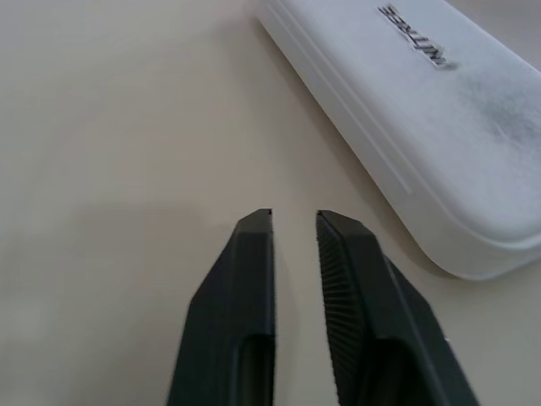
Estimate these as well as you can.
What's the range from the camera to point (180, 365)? About 6 centimetres
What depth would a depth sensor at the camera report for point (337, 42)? About 14 centimetres
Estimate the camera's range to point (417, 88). About 13 centimetres
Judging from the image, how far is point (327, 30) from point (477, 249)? About 10 centimetres
